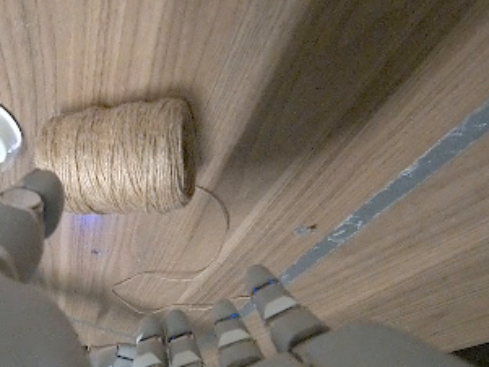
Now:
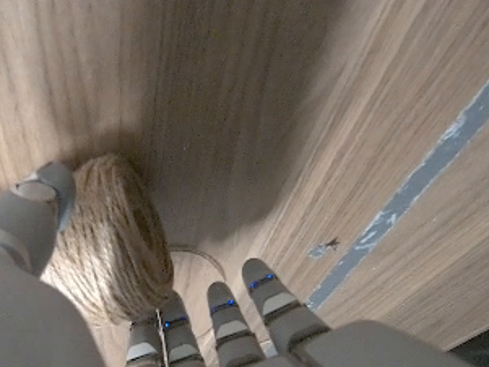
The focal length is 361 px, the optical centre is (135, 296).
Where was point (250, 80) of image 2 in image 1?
[283, 84]
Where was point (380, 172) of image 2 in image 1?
[356, 183]
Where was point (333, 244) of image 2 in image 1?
[313, 229]
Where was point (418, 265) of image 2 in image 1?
[372, 273]
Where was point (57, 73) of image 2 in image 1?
[165, 34]
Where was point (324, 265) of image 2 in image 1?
[302, 244]
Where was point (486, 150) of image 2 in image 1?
[431, 195]
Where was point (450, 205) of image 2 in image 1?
[402, 230]
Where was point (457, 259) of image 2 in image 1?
[402, 279]
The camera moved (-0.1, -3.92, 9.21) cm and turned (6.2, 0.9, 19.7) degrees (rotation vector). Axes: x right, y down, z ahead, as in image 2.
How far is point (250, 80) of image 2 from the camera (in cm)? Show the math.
In image 1: (283, 84)
Lens distortion: small, but non-square pixels can throw off triangulation
Depth ≈ 14.9 cm
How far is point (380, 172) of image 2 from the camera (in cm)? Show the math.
In image 1: (356, 183)
Lens distortion: small, but non-square pixels can throw off triangulation
Depth ≈ 19.9 cm
